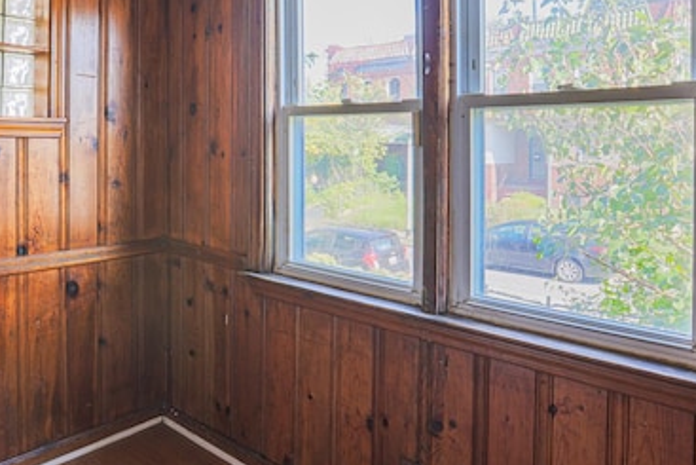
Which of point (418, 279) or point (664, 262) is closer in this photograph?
point (664, 262)

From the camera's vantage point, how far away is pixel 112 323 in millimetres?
2783

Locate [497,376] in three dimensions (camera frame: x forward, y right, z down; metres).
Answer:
(1.90, 0.43, 0.42)

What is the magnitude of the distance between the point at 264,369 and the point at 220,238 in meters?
0.62

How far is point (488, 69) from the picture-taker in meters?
1.90

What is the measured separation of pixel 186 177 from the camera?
2831mm

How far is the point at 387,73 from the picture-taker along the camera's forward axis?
2.13 meters

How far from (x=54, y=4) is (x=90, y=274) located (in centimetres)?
125

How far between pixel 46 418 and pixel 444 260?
6.24 feet

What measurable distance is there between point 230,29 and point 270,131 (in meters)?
0.53

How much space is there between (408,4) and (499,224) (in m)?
0.81

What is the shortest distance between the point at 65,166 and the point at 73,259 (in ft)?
1.42

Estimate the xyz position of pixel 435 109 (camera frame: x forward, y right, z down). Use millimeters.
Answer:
(1964, 278, -409)

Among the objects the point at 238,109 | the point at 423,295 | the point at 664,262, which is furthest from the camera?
the point at 238,109

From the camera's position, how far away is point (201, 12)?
2637 millimetres

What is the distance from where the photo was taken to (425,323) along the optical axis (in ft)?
6.60

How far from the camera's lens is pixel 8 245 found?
2330mm

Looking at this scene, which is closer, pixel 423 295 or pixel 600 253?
pixel 600 253

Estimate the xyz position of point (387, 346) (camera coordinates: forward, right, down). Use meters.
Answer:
(2.14, 0.13, 0.39)

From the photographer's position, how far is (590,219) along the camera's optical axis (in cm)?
175

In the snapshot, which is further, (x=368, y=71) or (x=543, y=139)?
(x=368, y=71)

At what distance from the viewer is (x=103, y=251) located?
8.83 ft

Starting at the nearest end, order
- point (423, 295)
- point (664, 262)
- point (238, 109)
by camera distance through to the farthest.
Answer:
point (664, 262)
point (423, 295)
point (238, 109)
